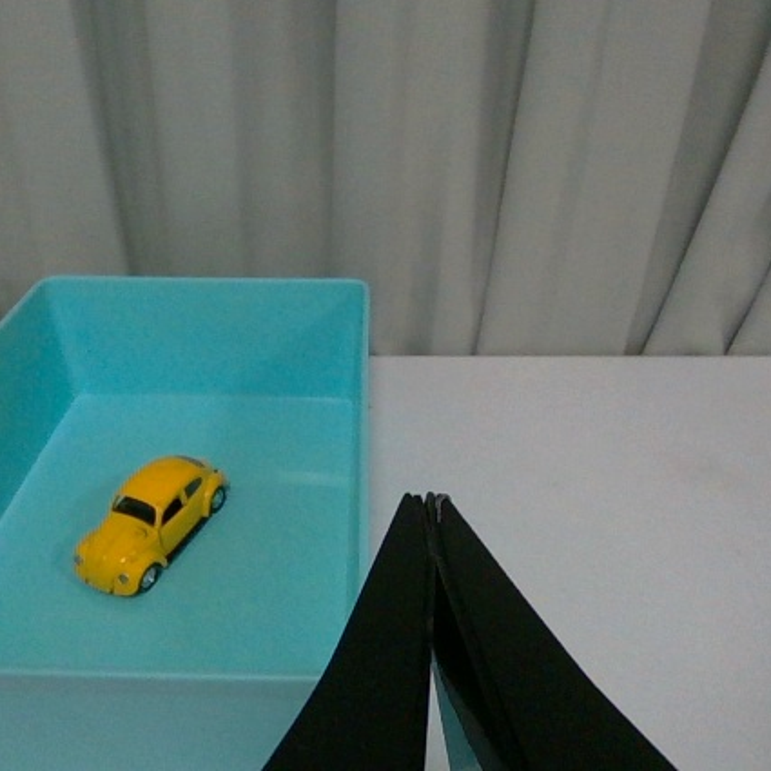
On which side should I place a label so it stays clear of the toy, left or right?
Right.
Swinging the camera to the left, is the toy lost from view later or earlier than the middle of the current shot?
Later.
